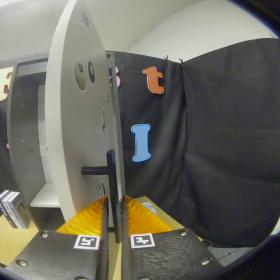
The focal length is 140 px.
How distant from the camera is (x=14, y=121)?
1.059ft

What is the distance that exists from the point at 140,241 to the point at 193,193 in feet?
3.910

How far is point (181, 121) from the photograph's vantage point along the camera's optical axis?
3.852 feet

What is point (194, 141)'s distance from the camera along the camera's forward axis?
1100mm

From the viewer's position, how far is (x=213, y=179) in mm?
930

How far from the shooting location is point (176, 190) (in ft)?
3.969

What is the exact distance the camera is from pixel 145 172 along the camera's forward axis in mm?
1102

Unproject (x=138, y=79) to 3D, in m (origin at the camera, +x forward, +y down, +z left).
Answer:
(1.013, -0.538, -0.009)

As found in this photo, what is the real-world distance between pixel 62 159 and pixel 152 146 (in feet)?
3.362

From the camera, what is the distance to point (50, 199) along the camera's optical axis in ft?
1.431

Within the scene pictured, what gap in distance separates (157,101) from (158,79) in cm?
22.5

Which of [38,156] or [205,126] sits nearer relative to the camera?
[38,156]

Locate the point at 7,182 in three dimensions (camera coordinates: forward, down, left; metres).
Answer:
(0.581, 0.324, 0.840)

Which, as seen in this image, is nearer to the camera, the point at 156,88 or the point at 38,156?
the point at 38,156

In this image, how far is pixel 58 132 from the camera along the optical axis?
9.9 cm

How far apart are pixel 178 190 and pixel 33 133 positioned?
1.238 meters

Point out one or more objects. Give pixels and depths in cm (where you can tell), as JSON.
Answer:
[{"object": "tan tabletop", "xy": [2, 240]}, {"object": "white shelf", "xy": [45, 195], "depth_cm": 46.2}, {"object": "grey cabinet", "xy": [22, 123], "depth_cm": 39.0}, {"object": "black handle", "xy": [111, 170]}]

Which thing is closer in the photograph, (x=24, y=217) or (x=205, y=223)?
(x=24, y=217)
